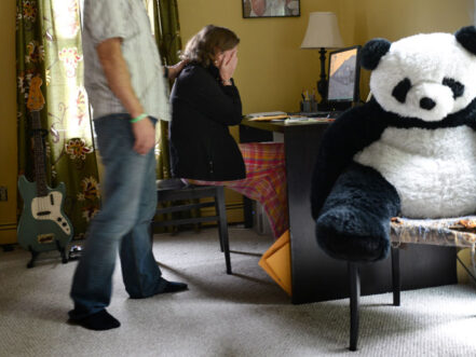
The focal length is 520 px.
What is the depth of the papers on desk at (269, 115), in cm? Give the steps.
Edge pixels: (245, 118), (287, 114)
Real span ≈ 21.5 cm
Apparent span = √((287 - 245)² + (118 - 114)²) = 42 px
Distance = focal length × real span / apparent span = 520 × 21.5 / 42 = 266.2 cm
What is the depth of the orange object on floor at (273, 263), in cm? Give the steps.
Edge pixels: (286, 230), (289, 296)
Real span ≈ 24.4 cm
Apparent span = √((289 - 286)² + (296 - 230)²) = 66 px
Distance = focal length × real span / apparent span = 520 × 24.4 / 66 = 192.2 cm
